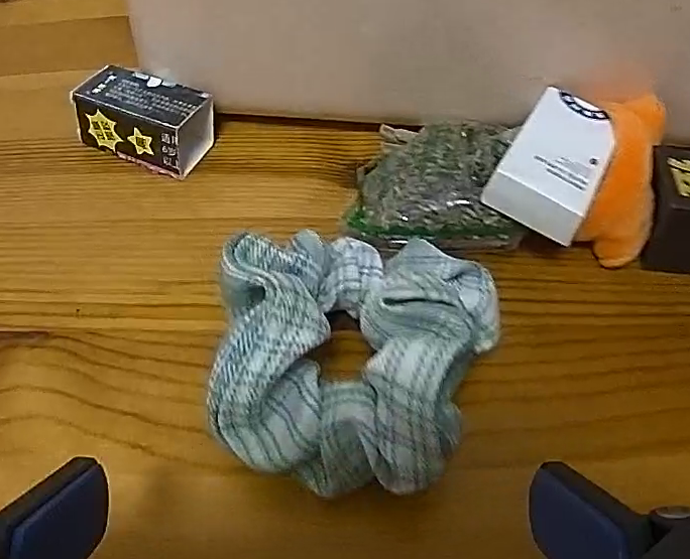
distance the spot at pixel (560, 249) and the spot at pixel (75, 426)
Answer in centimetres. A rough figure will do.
My estimate is 17 centimetres.
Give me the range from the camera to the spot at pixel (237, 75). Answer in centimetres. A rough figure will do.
It's 26 centimetres away.
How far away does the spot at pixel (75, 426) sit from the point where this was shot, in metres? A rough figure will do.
Looks like 0.20 metres.
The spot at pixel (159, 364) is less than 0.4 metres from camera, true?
Yes
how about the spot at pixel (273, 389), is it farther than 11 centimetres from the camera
Yes
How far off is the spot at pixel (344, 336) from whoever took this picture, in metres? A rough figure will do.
Roughly 0.22 metres from the viewpoint.
